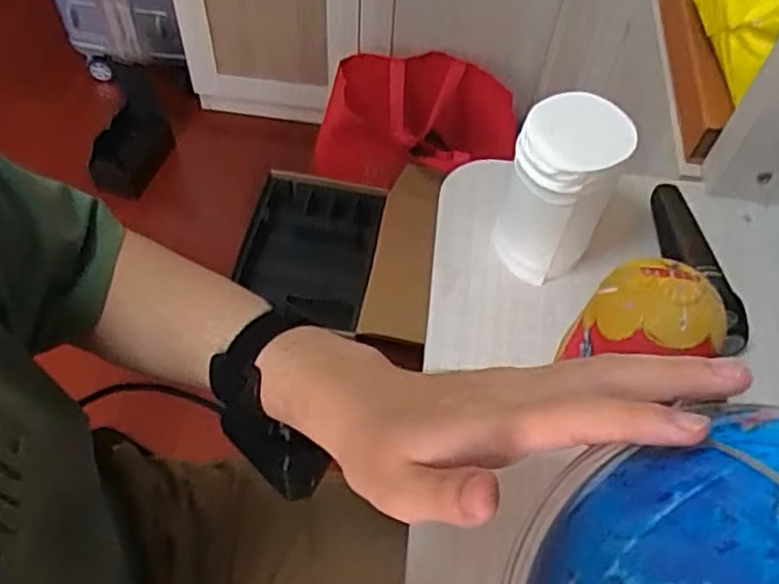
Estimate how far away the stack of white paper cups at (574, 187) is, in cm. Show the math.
Endpoints: (600, 96), (513, 275)
Real size: about 14.5 cm
Apparent size = sqrt((600 - 513)^2 + (275 - 96)^2) = 199 px
Focal length: about 710 px
Depth = focal length * real size / apparent size = 710 * 14.5 / 199 = 51.7 cm
